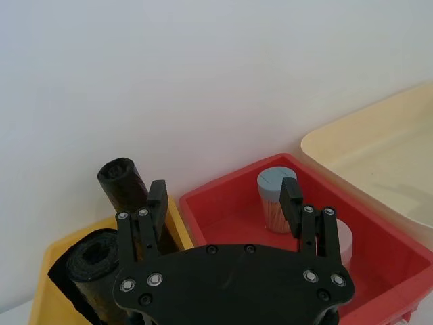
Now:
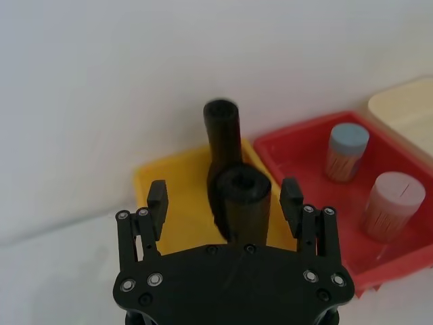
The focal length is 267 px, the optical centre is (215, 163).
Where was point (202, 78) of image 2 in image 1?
[98, 139]
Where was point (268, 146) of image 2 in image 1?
[195, 202]
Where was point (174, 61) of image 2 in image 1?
[58, 126]
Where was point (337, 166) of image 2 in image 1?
[273, 215]
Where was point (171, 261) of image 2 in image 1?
on the gripper
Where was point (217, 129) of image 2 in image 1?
[110, 192]
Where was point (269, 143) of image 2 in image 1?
[198, 199]
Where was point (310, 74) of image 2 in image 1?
[226, 121]
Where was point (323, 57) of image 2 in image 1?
[235, 103]
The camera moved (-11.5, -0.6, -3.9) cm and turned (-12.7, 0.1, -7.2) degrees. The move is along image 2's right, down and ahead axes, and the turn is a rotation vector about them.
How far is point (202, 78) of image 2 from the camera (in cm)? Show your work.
In image 1: (98, 139)
Lens distortion: small
Without the rotation = (98, 139) rotated by (12.7, -0.1, 7.2) degrees = (99, 62)
Parallax in x = 99 - 202 = -103 px
Pixels from centre = 99 - 215 = -116 px
Depth = (focal length · move right - pixels from centre · move ahead) / parallax = (267 · (-11.5) - (-116) · (-3.9)) / (-103) = (-3070.5 - 452.4) / (-103) = -3522.9 / (-103) = 34.2 cm
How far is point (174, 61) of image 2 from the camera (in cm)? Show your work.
In image 1: (58, 126)
Lens distortion: small
Without the rotation = (58, 126) rotated by (12.7, -0.1, 7.2) degrees = (57, 41)
Parallax in x = 57 - 174 = -117 px
Pixels from centre = 57 - 215 = -158 px
Depth = (focal length · move right - pixels from centre · move ahead) / parallax = (267 · (-11.5) - (-158) · (-3.9)) / (-117) = (-3070.5 - 616.2) / (-117) = -3686.7 / (-117) = 31.5 cm
